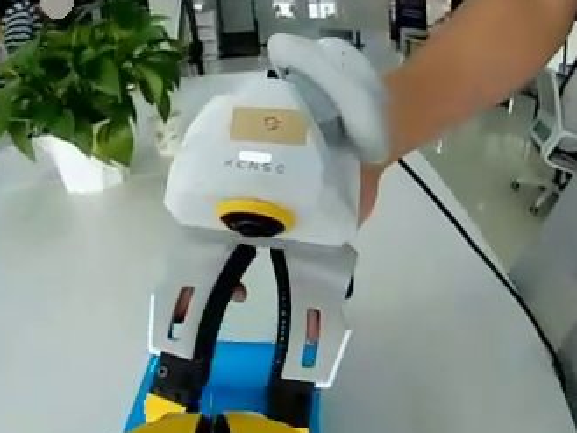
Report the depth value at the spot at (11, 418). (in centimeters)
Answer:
21.8 cm.
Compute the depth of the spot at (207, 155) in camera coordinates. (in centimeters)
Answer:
11.4 cm.
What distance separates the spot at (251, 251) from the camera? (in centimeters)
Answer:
17.7 cm.
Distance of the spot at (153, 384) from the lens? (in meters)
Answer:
0.155 m.
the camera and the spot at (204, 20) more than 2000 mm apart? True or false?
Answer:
True.
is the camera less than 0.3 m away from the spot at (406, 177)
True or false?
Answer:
False.
